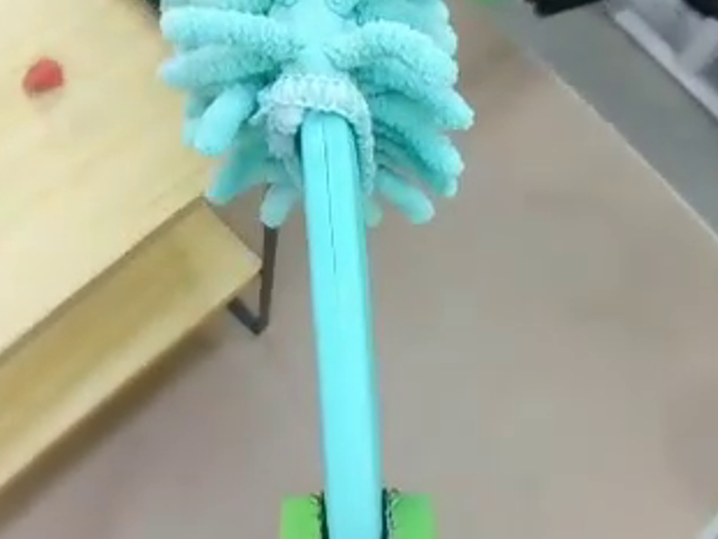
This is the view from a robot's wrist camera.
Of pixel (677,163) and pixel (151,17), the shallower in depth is pixel (151,17).
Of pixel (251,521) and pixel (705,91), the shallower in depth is pixel (251,521).
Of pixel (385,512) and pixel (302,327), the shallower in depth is pixel (385,512).
